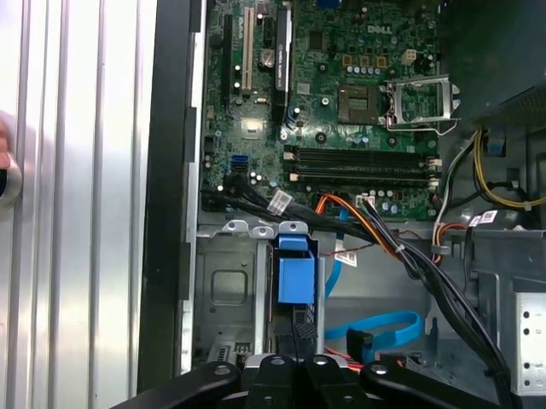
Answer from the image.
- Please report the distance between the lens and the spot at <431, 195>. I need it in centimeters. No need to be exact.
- 35 cm.
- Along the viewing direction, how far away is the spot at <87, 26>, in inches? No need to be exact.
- 14 in.
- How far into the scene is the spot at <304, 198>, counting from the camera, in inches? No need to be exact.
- 14 in.
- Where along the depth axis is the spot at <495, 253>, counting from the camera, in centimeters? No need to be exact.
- 27 cm.
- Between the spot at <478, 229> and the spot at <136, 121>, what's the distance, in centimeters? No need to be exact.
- 34 cm.
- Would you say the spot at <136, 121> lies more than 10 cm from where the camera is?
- Yes.
